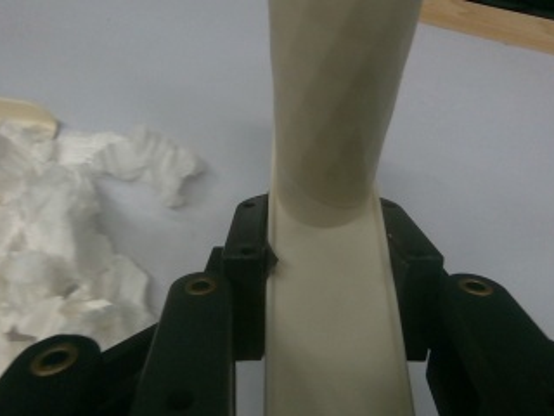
Question: How far is point (549, 305) from where the picture was taken?
A. 9.1 cm
B. 16.8 cm
Answer: B

Question: Has point (371, 357) got more than 10 cm of space between it and the camera?
A. Yes
B. No
Answer: B

Question: Straight-line distance, point (502, 165) to point (322, 361)?
A. 19.8 cm
B. 9.4 cm
C. 4.5 cm
Answer: A

Question: Checking: how far is point (502, 245) from my camera right now?
A. 18.5 cm
B. 26.9 cm
Answer: A

Question: Is it point (322, 361) or point (502, 165) that's closer to the camera?
A. point (502, 165)
B. point (322, 361)
Answer: B

